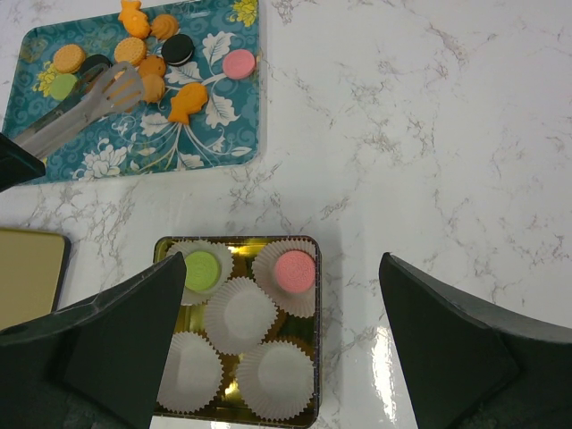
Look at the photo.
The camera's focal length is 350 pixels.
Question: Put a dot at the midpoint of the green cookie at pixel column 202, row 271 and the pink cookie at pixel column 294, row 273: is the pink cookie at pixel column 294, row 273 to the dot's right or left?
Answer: Right.

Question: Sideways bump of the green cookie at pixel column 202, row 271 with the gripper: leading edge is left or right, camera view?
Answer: Left.

